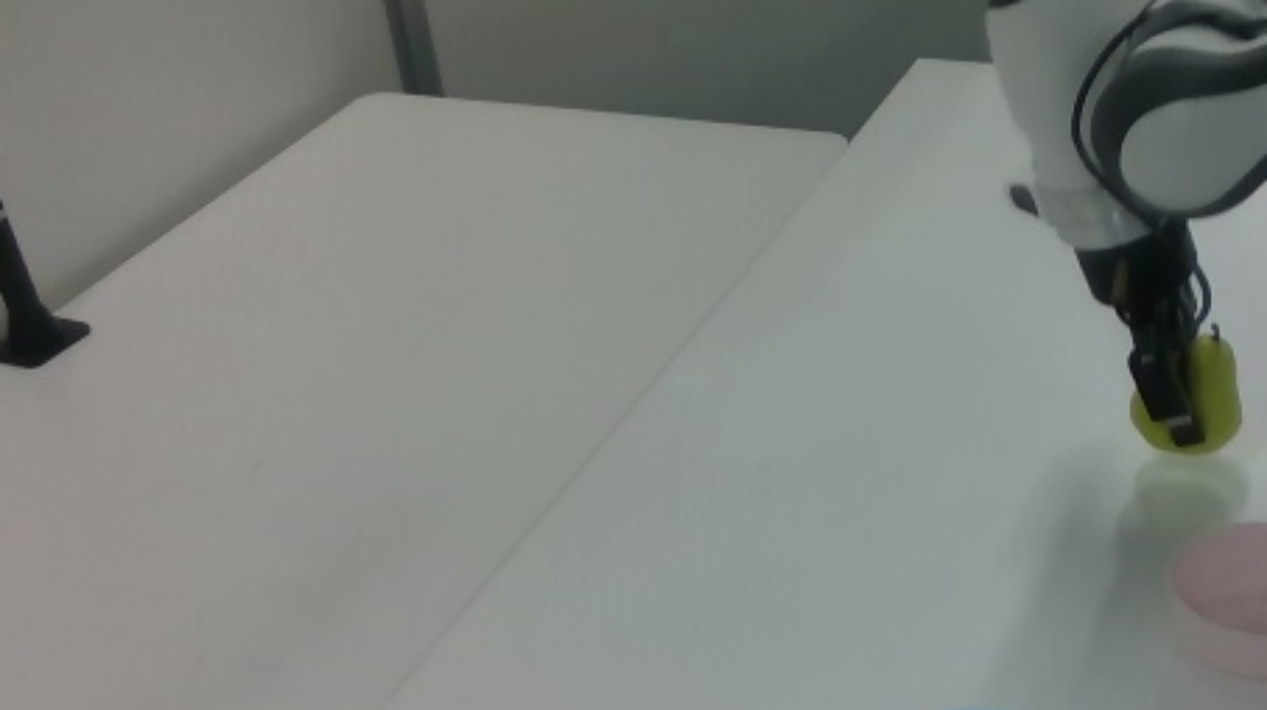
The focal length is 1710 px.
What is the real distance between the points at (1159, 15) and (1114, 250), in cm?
18.0
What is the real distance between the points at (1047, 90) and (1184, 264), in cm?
16.4
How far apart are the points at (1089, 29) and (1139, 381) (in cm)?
23.9
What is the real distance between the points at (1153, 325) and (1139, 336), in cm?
1.2
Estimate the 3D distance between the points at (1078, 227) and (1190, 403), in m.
0.15
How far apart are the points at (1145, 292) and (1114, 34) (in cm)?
17.8
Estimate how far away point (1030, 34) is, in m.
1.01
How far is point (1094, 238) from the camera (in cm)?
109.1
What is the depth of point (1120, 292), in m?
1.12
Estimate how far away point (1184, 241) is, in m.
1.11
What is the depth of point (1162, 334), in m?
1.13
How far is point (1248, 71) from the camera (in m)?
0.90
